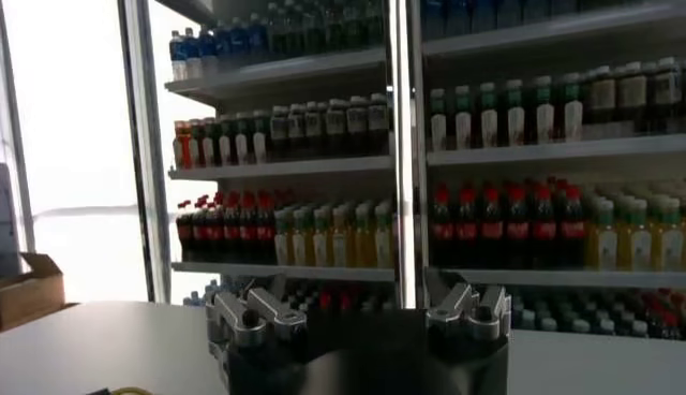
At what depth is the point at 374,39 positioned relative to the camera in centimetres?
116.9

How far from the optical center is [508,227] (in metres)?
1.026

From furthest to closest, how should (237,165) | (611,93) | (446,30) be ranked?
(237,165) > (446,30) > (611,93)

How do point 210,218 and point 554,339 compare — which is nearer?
point 554,339

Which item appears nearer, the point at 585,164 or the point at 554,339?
the point at 554,339

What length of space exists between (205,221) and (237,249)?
162mm

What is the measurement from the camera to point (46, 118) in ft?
7.807

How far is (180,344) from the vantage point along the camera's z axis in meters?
0.572

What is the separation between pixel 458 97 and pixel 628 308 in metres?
0.798

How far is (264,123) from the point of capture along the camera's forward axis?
50.13 inches

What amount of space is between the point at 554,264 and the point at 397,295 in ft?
1.505

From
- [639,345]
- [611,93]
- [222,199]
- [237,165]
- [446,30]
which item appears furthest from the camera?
[222,199]

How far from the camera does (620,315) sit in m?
1.004

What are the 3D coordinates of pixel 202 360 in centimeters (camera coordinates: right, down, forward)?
(-21.3, 23.2, 51.8)

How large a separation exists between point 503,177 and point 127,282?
2.366m

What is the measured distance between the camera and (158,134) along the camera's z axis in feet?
7.003

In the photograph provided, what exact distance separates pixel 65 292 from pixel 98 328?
7.996ft

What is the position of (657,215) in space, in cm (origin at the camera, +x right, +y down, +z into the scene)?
(81.3, 3.5, 92.3)

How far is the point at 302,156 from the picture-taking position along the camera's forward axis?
124.6 centimetres

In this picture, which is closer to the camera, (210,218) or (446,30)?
(446,30)

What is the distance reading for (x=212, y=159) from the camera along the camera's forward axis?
1340mm

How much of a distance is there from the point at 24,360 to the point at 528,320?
1.128 meters

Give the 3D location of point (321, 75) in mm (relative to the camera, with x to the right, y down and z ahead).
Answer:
(-94, -451, 1274)
